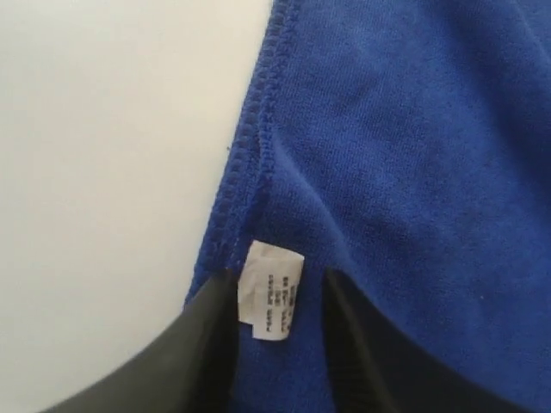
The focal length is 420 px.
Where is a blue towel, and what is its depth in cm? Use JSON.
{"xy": [391, 152], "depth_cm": 15.1}
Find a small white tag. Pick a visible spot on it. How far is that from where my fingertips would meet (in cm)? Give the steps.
Where the fingertips would meet: pixel (280, 300), depth ≈ 12.0 cm
Small white tag: pixel (272, 270), depth ≈ 12.7 cm
Ahead = object depth - fingertip depth = 12.7 - 12.0 = 0.7 cm
Right of the fingertips ≈ -0.2 cm
Down from the fingertips ≈ -0.7 cm
Total distance = √(ahead² + right² + down²) = √(0.7² + (-0.2)² + (-0.7)²) = 1.0 cm
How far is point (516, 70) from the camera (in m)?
0.158
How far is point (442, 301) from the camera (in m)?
0.143
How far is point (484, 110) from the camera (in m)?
0.164
